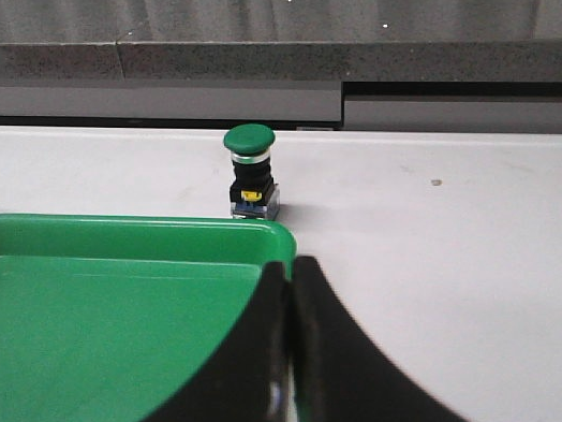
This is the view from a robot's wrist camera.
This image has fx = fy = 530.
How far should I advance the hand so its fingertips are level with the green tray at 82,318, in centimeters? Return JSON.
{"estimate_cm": 18.4}

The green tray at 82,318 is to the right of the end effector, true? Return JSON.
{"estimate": false}

